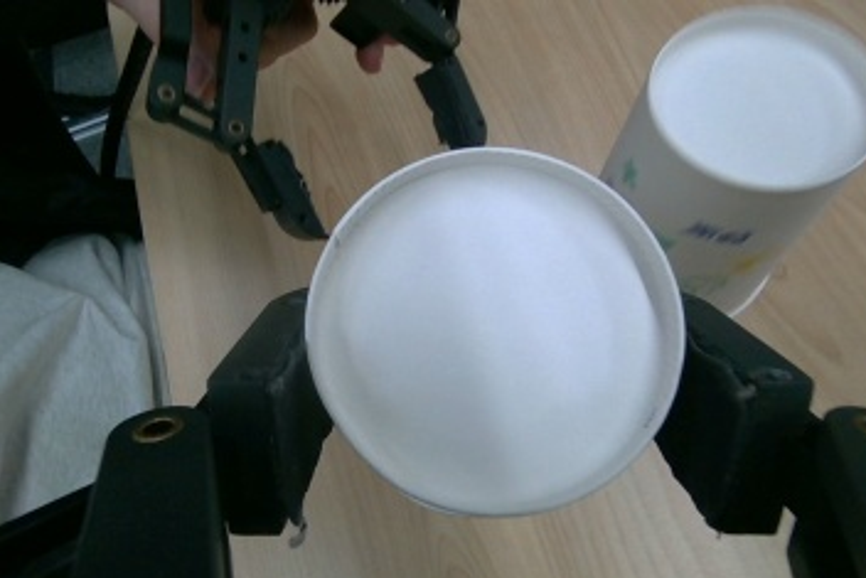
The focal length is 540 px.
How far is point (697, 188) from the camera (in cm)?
13.3
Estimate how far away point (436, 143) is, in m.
0.351
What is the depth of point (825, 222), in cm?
30.2
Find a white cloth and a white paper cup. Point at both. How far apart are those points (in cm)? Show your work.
White cloth: at (40, 355), depth ≈ 29.2 cm
White paper cup: at (761, 116), depth ≈ 13.5 cm
Difference in the image plane ≈ 31.2 cm
Depth difference = 29.2 - 13.5 = 15.7 cm
Total distance = √(difference in the image plane² + depth difference²) = √(31.2² + 15.7²) = 34.9 cm
